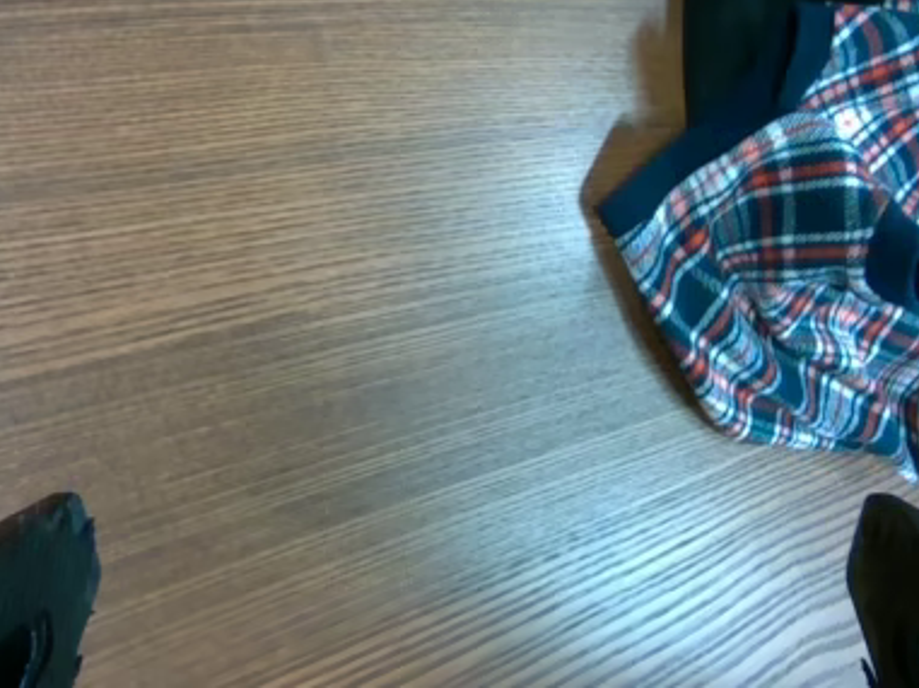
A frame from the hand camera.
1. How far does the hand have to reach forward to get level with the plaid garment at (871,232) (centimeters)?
about 23.3 cm
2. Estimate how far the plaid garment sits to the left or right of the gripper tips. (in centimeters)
16.8 cm to the right
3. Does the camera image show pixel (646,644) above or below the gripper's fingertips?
below
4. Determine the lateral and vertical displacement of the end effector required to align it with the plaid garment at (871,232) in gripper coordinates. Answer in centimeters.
16.8 cm to the right; 6.6 cm down
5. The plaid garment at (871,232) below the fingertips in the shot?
no
